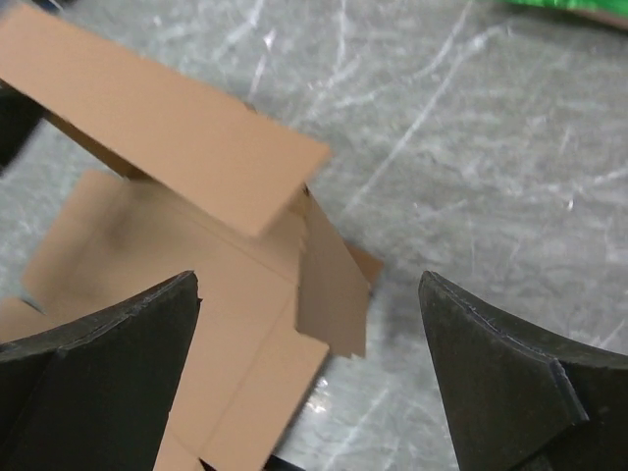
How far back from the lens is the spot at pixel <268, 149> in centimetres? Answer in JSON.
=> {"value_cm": 17.8}
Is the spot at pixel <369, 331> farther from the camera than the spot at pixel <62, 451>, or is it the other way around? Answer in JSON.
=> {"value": "spot at pixel <369, 331>"}
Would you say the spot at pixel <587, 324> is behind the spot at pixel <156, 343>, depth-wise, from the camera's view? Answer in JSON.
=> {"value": true}
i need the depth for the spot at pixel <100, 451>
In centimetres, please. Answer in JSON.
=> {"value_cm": 8.5}
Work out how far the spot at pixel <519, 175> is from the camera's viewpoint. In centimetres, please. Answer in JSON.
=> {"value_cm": 34.3}
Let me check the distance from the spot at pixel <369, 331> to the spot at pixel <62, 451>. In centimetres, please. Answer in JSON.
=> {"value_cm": 28.8}
